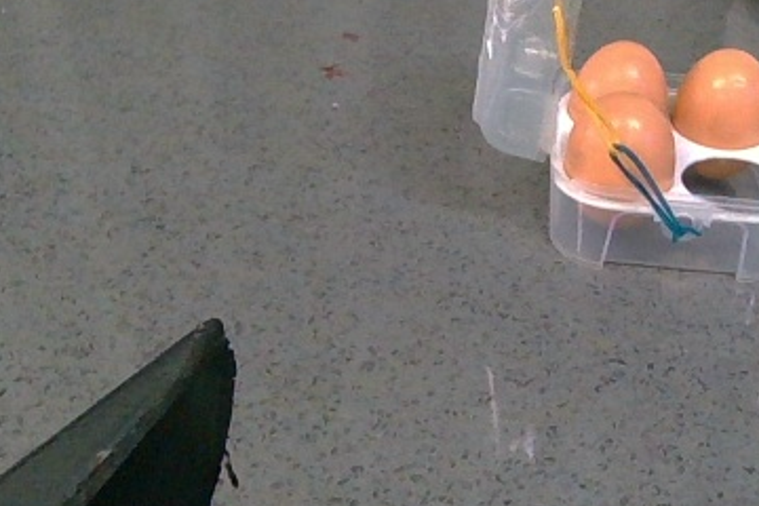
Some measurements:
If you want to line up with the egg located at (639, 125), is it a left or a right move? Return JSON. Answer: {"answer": "right"}
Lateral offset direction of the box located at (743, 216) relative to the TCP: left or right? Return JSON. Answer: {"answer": "right"}
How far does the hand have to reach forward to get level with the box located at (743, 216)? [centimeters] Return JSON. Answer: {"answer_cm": 18.6}
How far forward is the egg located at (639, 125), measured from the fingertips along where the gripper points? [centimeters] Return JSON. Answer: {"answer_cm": 20.4}
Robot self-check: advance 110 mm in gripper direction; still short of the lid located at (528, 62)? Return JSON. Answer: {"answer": true}
